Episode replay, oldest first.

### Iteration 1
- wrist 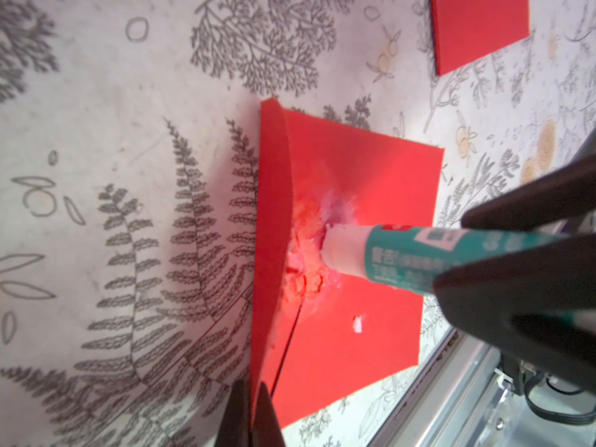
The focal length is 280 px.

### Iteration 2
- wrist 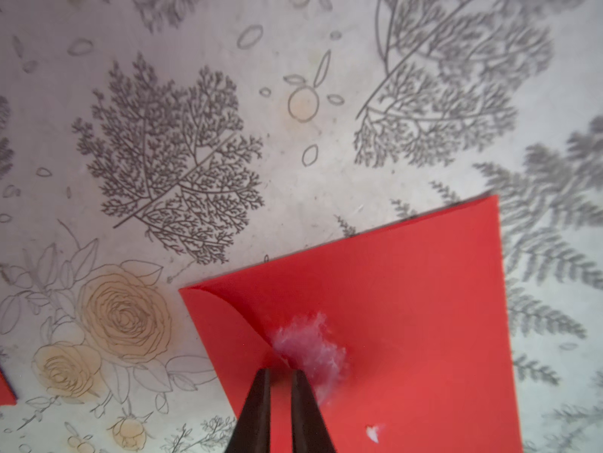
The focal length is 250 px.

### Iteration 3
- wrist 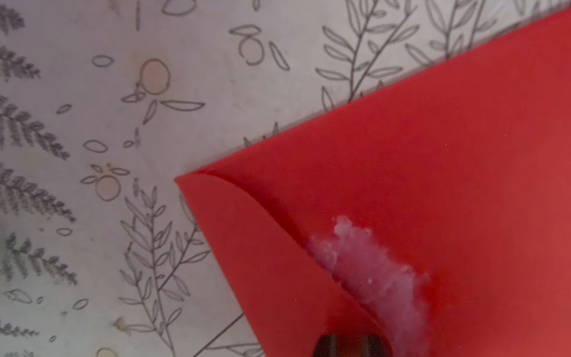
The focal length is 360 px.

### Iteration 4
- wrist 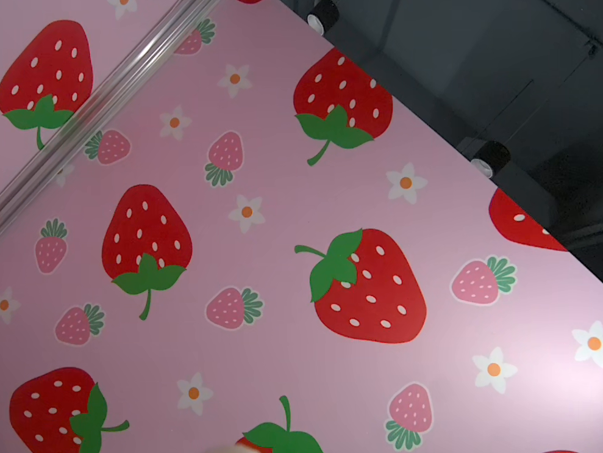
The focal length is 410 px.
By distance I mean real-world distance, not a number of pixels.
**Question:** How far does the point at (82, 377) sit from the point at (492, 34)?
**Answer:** 304.8 cm.

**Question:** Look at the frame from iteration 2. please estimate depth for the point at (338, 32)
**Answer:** 7.1 cm.

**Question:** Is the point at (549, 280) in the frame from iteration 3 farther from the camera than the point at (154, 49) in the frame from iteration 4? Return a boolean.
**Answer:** False

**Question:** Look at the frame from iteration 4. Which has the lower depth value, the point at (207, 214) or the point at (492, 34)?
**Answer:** The point at (207, 214).

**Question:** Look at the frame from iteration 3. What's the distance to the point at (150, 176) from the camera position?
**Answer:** 9.8 cm.

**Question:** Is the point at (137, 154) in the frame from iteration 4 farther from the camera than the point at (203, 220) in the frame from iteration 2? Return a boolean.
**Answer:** True

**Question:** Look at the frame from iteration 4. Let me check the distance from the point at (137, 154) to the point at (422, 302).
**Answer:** 53.1 cm.

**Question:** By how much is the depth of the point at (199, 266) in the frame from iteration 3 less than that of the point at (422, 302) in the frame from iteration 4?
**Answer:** 55.5 cm.

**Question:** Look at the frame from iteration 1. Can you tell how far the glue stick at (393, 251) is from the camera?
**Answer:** 8.6 cm.

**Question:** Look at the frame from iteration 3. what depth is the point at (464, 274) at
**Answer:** 7.6 cm.

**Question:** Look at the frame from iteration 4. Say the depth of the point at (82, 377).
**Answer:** 63.0 cm.

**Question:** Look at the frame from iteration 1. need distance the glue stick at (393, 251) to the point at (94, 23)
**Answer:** 9.2 cm.

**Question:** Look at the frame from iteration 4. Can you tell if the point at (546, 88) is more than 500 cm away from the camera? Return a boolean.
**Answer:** False

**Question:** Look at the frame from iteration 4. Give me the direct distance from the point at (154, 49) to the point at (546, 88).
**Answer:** 278.8 cm.

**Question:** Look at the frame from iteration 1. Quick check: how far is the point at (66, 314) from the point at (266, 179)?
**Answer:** 6.2 cm.

